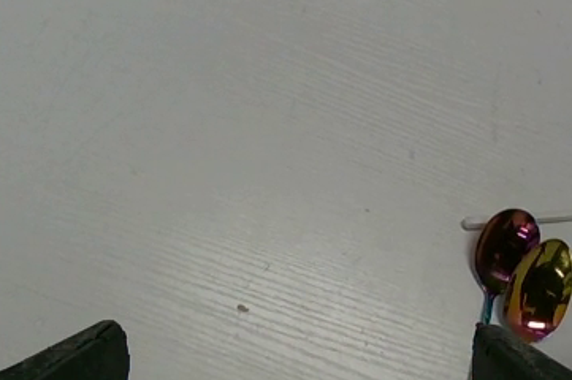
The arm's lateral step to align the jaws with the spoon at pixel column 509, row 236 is 0.12 metres to the right.
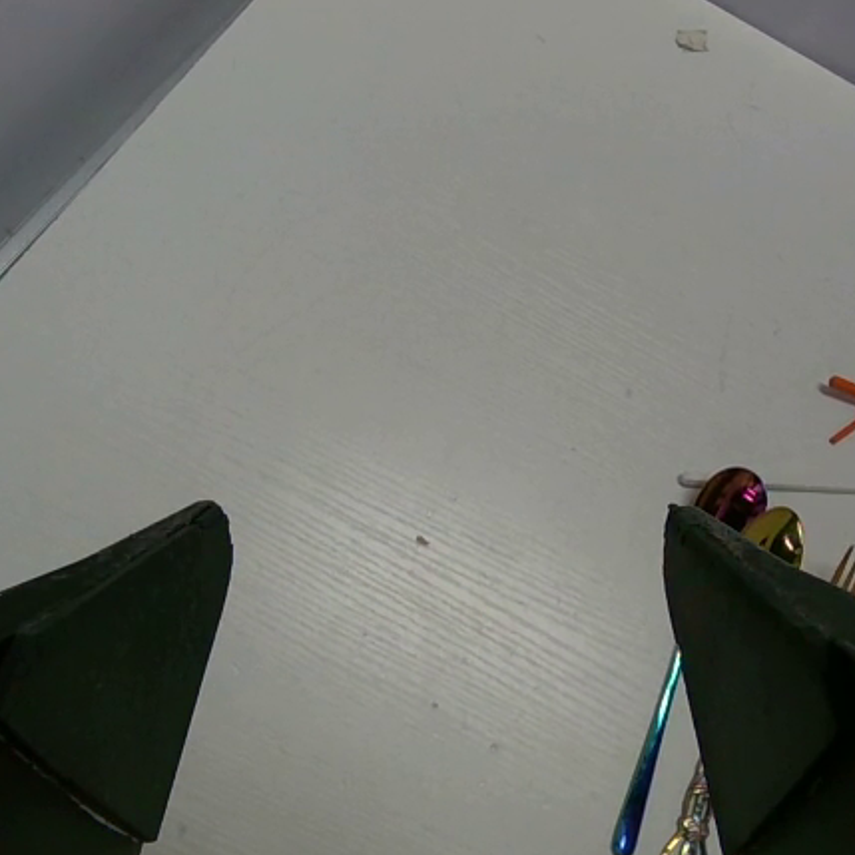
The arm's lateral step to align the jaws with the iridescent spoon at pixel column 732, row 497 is 0.15 metres to the right.
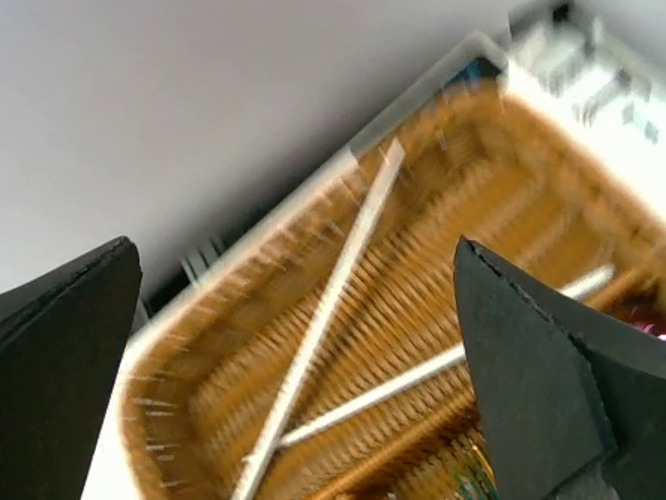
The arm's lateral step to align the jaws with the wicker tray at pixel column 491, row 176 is 0.10 metres to the right.
